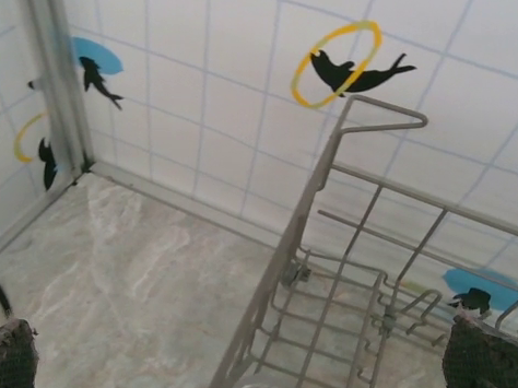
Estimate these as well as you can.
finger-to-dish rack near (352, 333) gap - 38.8 cm
